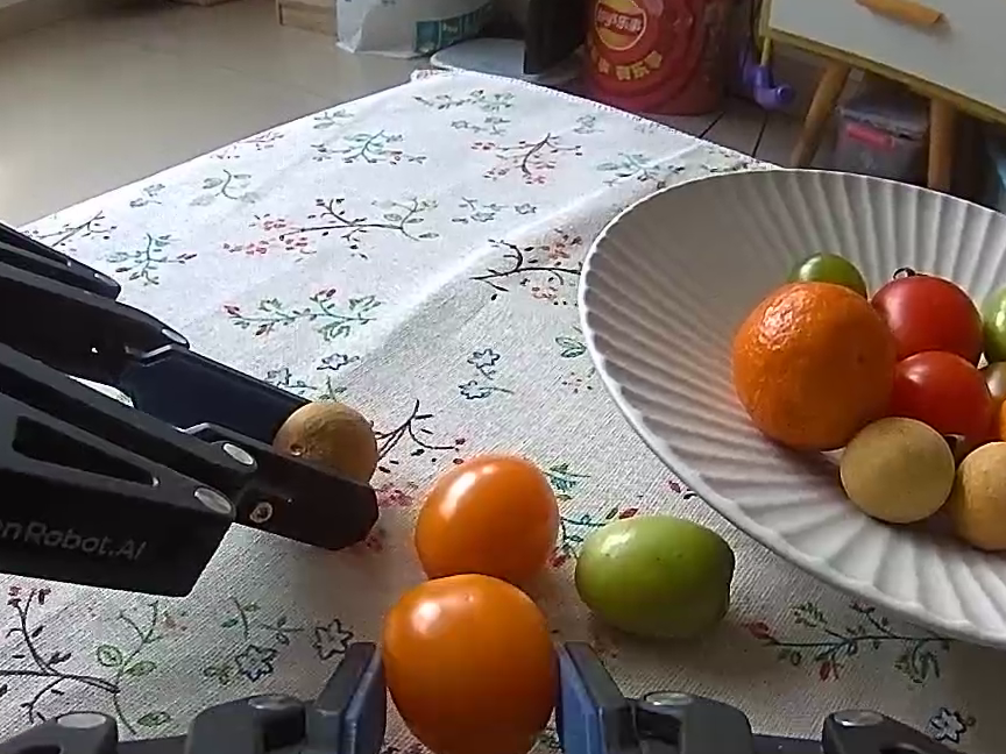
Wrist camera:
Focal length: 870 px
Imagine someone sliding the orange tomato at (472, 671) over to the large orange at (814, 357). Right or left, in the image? Right
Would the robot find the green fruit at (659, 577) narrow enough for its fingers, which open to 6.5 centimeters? Yep
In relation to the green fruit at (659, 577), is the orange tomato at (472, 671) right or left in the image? Left
